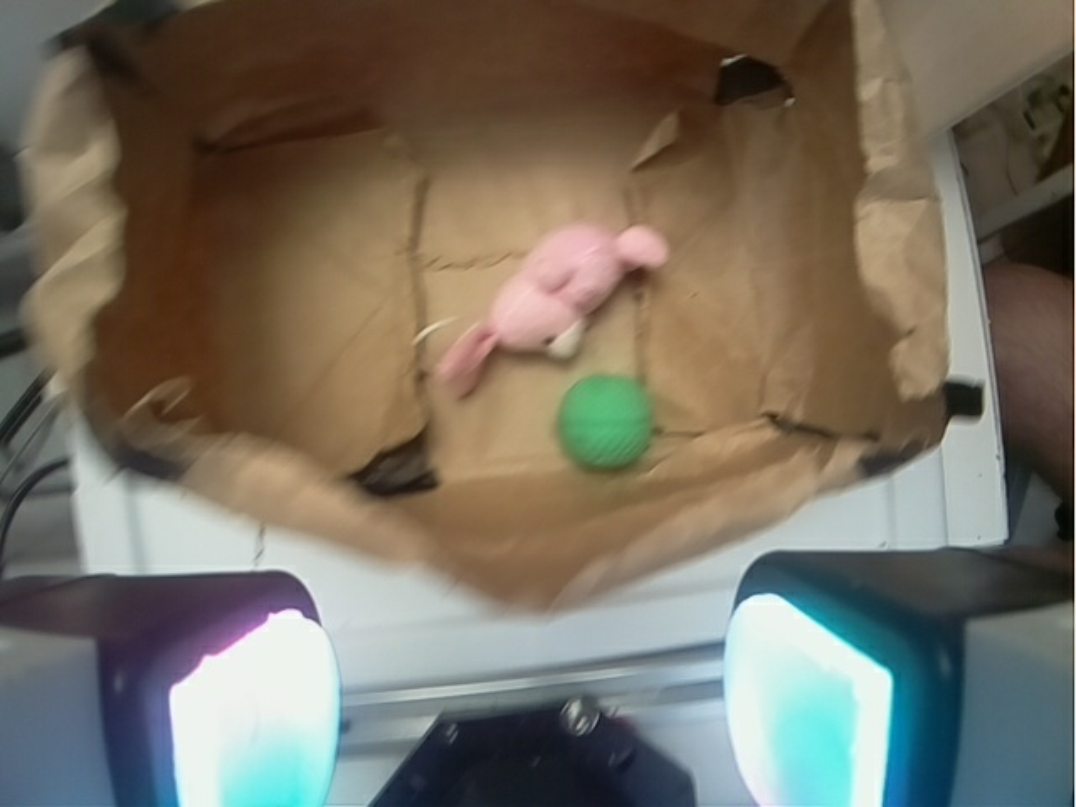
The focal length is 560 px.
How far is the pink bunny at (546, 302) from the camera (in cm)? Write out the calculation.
Actual size ≈ 3.8 cm
Opposite edges: (516, 273), (581, 336)
Size in the image = sqrt((581 - 516)^2 + (336 - 273)^2) = 91 px
Distance from the camera = focal length * actual size / size in the image = 560 * 3.8 / 91 = 23.4 cm
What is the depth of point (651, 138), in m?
0.237
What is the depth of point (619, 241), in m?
0.226
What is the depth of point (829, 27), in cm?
16.3
